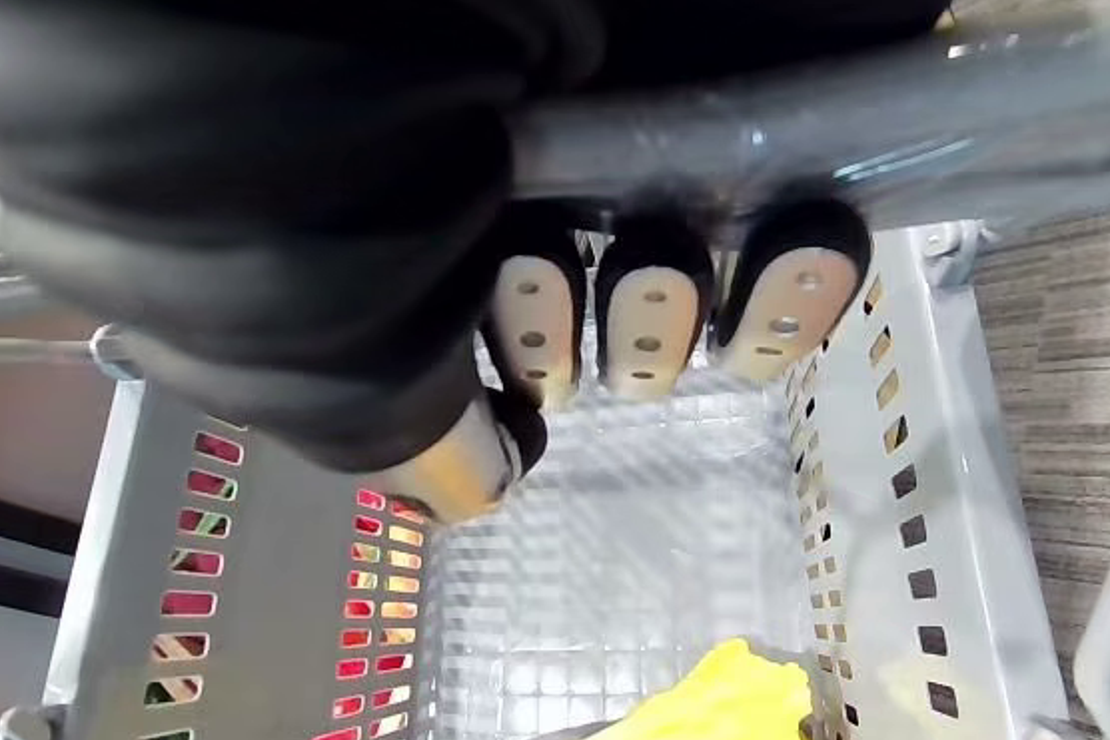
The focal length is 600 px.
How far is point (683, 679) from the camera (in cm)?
29.3
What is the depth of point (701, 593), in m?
0.322
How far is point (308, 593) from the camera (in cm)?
25.7
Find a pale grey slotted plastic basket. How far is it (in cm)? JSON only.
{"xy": [827, 515], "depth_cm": 25.3}
